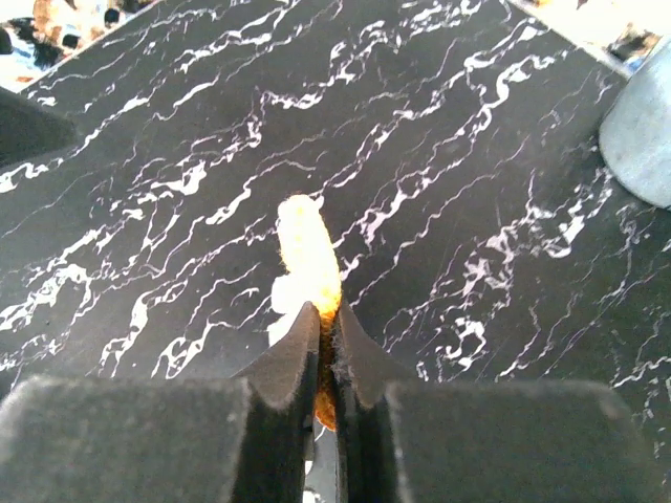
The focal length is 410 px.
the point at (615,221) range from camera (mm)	375
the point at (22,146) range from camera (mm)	164
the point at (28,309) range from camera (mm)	379
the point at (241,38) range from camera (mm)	475
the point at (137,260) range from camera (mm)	389
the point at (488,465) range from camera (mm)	29
